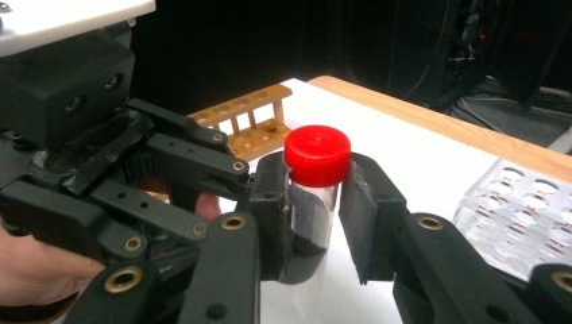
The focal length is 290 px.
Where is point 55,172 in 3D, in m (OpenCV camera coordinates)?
(-0.087, 0.004, 0.110)

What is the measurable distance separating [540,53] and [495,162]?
4.924 feet

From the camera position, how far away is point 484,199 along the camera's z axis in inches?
9.51

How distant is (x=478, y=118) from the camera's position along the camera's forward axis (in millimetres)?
1625

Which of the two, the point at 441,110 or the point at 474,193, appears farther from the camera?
the point at 441,110

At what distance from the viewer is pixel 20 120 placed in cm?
10.5

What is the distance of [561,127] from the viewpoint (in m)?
1.467

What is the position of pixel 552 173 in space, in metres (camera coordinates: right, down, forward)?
(0.349, 0.016, 0.381)

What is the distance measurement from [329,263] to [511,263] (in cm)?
15.6

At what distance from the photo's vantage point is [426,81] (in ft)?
4.958

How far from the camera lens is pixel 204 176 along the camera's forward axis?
0.144 meters

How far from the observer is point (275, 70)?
149.0cm

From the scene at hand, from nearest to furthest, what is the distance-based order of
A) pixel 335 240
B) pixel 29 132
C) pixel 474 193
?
pixel 29 132, pixel 474 193, pixel 335 240

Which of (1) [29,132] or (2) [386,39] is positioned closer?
(1) [29,132]

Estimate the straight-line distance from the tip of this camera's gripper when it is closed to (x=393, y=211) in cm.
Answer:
5.0

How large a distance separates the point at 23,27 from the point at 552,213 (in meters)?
0.327

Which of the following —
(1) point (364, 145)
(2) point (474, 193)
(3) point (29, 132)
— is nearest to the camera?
(3) point (29, 132)

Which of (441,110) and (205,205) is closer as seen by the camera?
(205,205)

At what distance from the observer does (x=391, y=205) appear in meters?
0.065

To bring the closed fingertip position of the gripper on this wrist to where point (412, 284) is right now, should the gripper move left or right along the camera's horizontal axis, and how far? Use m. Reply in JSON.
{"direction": "right", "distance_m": 0.019}

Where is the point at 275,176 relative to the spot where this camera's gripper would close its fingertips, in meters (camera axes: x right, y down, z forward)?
(-0.011, -0.003, -0.037)

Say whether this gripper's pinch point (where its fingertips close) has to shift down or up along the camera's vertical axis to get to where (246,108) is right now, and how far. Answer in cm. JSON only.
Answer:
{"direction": "up", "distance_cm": 7.8}

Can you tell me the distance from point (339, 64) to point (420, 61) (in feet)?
1.343

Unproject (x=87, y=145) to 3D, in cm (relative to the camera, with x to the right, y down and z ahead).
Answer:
(-8.4, -0.7, 12.3)

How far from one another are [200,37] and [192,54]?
0.075 m

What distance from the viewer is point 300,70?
159.9 centimetres

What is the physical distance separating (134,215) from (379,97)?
57.5 cm
